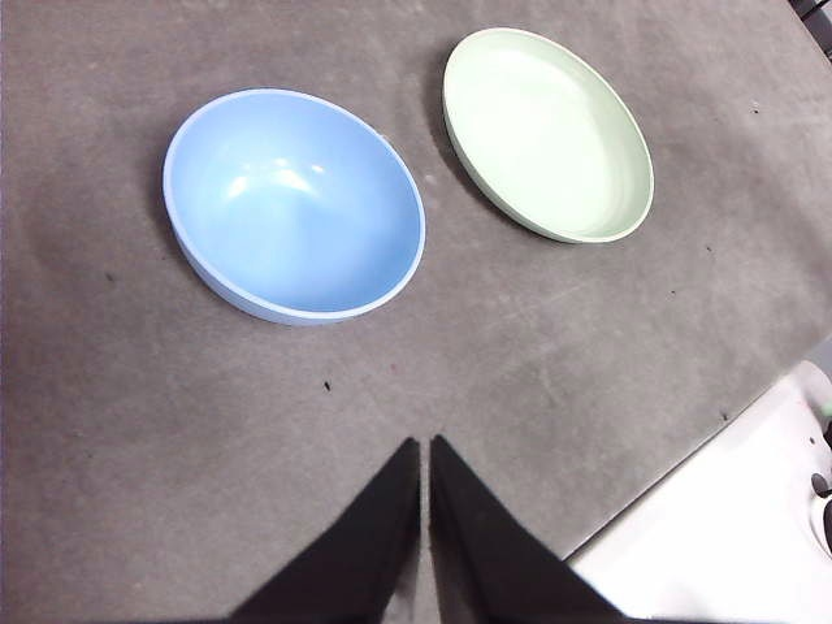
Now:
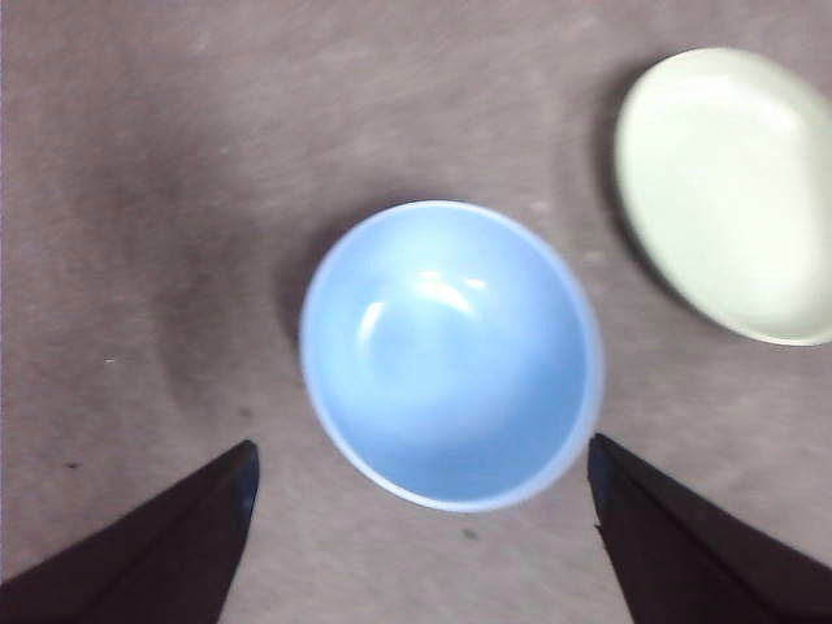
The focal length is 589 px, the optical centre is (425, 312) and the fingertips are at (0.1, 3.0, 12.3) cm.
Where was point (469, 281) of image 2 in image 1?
[314, 167]
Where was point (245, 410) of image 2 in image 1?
[110, 275]
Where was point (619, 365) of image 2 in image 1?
[453, 261]
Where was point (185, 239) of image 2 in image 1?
[53, 132]
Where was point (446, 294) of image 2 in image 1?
[295, 180]
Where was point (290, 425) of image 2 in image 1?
[155, 291]
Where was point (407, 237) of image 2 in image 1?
[257, 120]
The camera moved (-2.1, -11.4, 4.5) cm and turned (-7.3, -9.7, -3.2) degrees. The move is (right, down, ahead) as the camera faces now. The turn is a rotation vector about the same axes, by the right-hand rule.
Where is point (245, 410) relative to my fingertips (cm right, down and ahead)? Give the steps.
Same point in image 1: (110, 275)
Lens distortion: small
With the camera's turn undone = (110, 275) rotated by (7.3, 9.7, 3.2) degrees = (229, 190)
Shift in y = 190 − 410 = -220 px
Pixels from centre = 190 − 312 = -122 px
Depth = (focal length × move down − pixels from centre × move ahead) / shift = (589 × (-11.4) − (-122) × 4.5) / (-220) = (-6714.6 − (-549)) / (-220) = -6165.6 / (-220) = 28.0 cm
Right of the camera = (x − centre x) × depth / focal length = (245 − 425) × 28.0 / 589 = -8.6 cm
Down from the camera = (y − centre y) × depth / focal length = (410 − 312) × 28.0 / 589 = 4.7 cm
From the fingertips = (right, down, depth) − fingertips = (-8.6, 4.7, 28.0) − (0.1, 3.0, 12.3) = (-8.7, 1.7, 15.7) cm
If I closed now, would that point be between the fingertips? no
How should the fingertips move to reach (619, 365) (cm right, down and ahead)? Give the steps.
Same point in image 1: (453, 261)
Lens distortion: small
With the camera's turn undone = (453, 261) rotated by (7.3, 9.7, 3.2) degrees = (562, 186)
Shift in y = 186 − 365 = -179 px
Pixels from centre = 186 − 312 = -126 px
Depth = (focal length × move down − pixels from centre × move ahead) / shift = (589 × (-11.4) − (-126) × 4.5) / (-179) = (-6714.6 − (-567)) / (-179) = -6147.6 / (-179) = 34.3 cm
Right of the camera = (x − centre x) × depth / focal length = (619 − 425) × 34.3 / 589 = 11.3 cm
Down from the camera = (y − centre y) × depth / focal length = (365 − 312) × 34.3 / 589 = 3.1 cm
From the fingertips = (right, down, depth) − fingertips = (11.3, 3.1, 34.3) − (0.1, 3.0, 12.3) = (11.2, 0.1, 22.0) cm
If I closed now, would that point be between the fingertips? no
